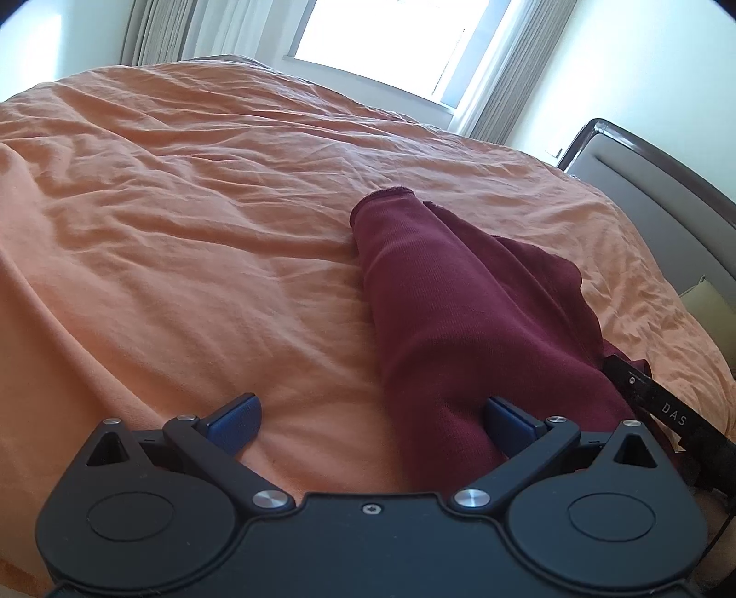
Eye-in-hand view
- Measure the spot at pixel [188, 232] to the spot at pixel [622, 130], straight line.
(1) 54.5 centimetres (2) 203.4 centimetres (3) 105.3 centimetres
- 2
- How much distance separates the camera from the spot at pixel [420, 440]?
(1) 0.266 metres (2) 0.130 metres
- 2
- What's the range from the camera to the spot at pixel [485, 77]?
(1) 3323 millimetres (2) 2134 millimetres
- 2
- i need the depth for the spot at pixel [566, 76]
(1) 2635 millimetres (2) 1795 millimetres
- 2
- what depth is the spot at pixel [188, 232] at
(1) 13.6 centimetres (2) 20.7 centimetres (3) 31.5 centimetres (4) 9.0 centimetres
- 2
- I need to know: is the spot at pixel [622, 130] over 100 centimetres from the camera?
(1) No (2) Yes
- 2
